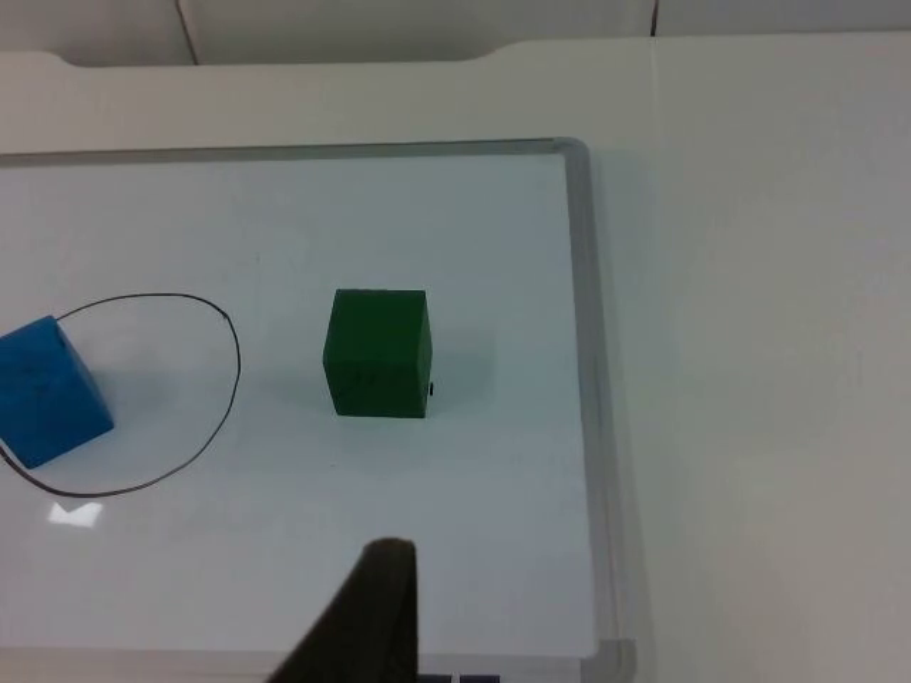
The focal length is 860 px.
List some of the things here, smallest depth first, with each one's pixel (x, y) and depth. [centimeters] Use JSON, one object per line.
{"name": "whiteboard", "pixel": [245, 547], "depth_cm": 42.5}
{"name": "green cube", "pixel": [377, 352], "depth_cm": 43.3}
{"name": "blue cube", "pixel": [51, 406], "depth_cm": 44.1}

